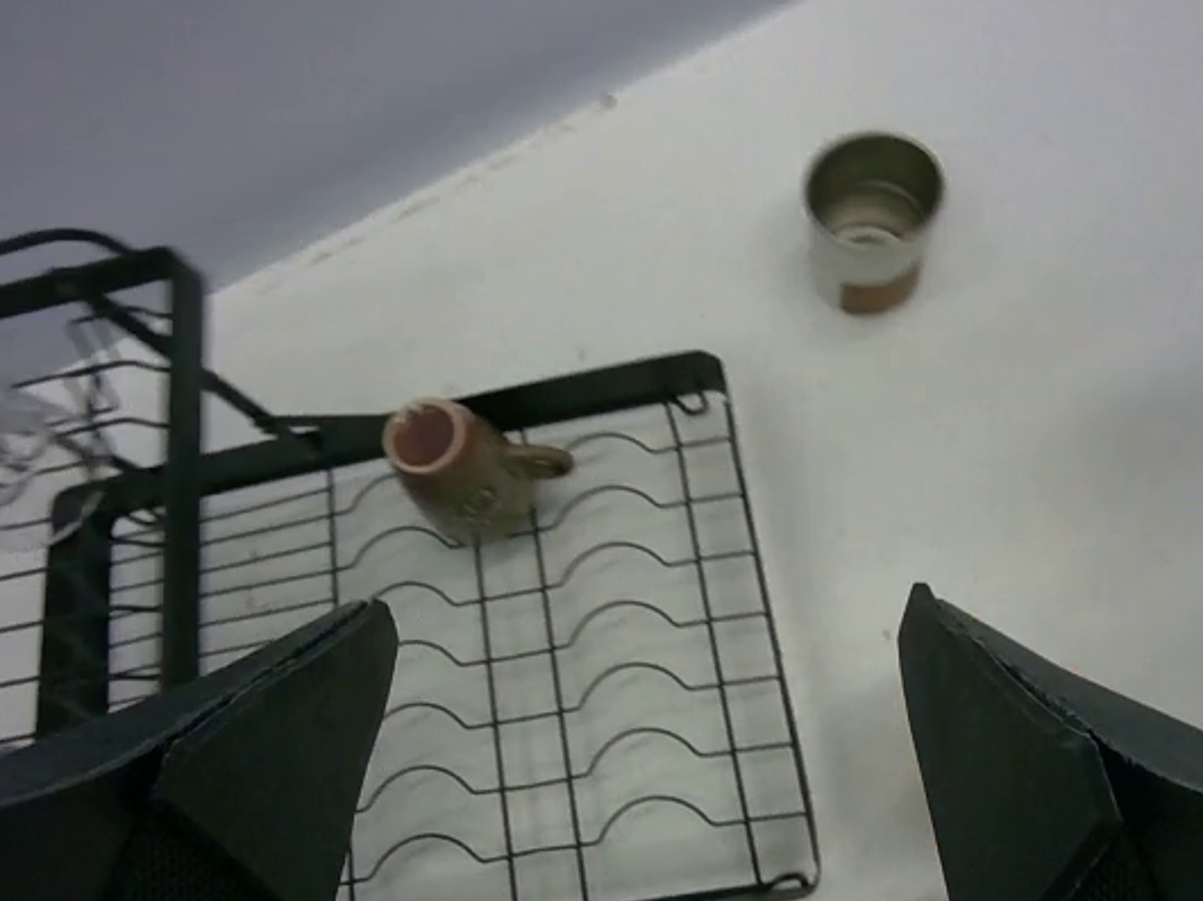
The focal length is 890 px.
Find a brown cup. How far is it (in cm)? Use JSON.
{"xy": [457, 464], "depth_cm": 44.3}
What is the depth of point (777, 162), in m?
0.596
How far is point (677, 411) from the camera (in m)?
0.531
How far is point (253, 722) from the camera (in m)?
0.104
